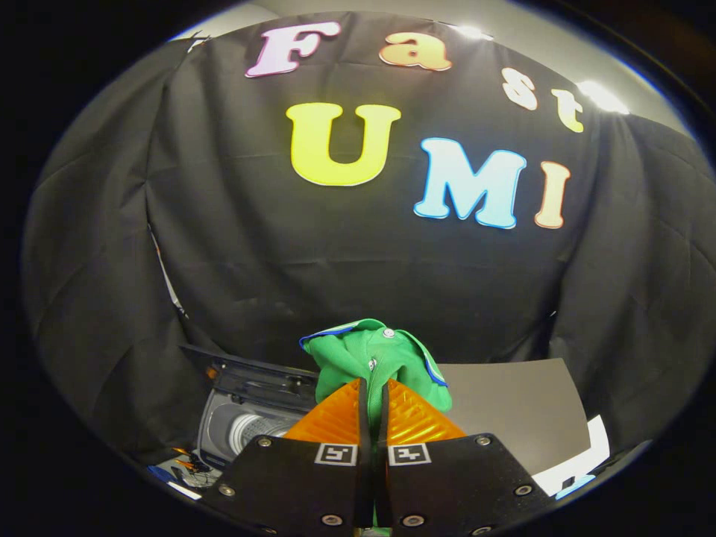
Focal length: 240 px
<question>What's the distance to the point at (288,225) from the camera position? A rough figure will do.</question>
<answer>About 734 millimeters.</answer>
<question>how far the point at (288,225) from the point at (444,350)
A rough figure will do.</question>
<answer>They're about 917 millimeters apart.</answer>
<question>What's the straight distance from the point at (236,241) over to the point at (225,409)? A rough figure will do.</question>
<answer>Close to 571 millimeters.</answer>
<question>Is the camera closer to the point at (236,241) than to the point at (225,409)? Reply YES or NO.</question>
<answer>NO</answer>
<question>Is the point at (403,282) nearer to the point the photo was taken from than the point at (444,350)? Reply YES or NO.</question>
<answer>YES</answer>
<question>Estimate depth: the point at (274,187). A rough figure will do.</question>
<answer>Looks like 669 millimeters.</answer>
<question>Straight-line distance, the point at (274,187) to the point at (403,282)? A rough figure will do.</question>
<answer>Looks like 565 millimeters.</answer>
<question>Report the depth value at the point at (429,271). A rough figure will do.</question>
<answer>Roughly 837 millimeters from the viewpoint.</answer>
